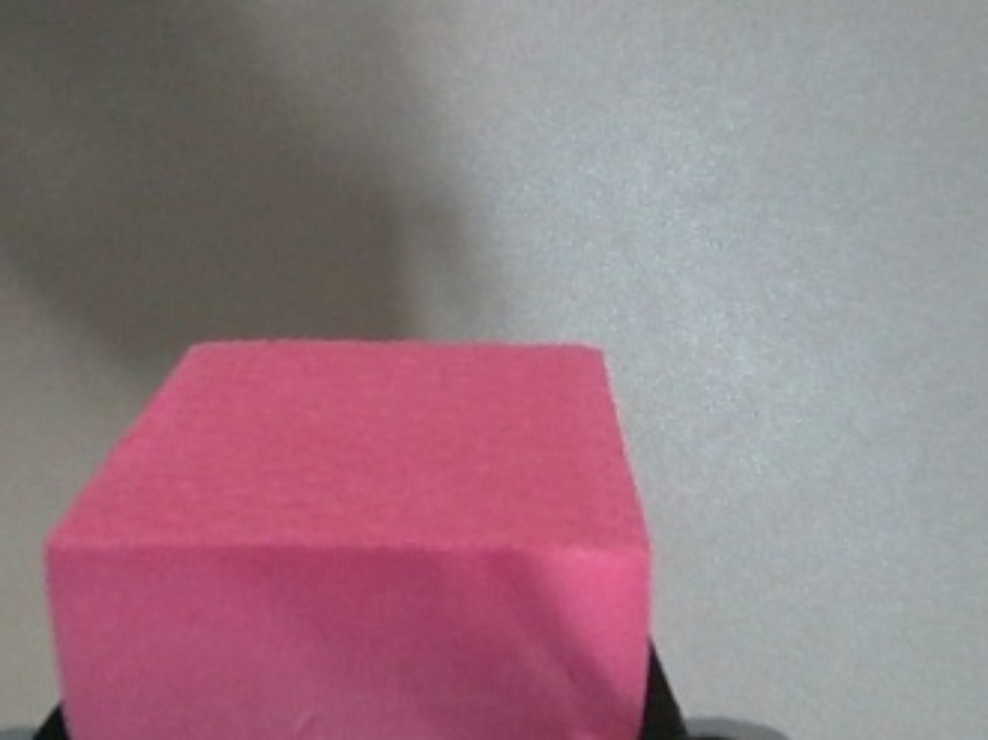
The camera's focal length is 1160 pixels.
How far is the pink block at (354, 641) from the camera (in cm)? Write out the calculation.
Physical span: about 5.7 cm
Edge pixels: (58, 641), (645, 641)
Span in pixels = 645 - 58 = 587 px
Distance from the camera = focal length * physical span / span in pixels = 1160 * 5.7 / 587 = 11.3 cm
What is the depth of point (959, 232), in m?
0.25
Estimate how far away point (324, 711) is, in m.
0.11
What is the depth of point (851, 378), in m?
0.26
